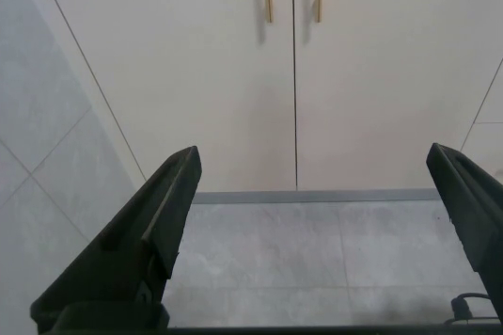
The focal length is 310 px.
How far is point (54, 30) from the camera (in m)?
0.559
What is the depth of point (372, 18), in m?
0.559
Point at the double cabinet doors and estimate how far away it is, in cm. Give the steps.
Position in the image: (388, 90)
Edge pixels: (104, 94), (484, 94)
Span in pixels = 484 - 104 = 380 px
True span ≈ 84.1 cm
Distance from the camera = focal length × true span / span in pixels = 310 × 84.1 / 380 = 68.6 cm
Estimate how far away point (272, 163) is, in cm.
81.9
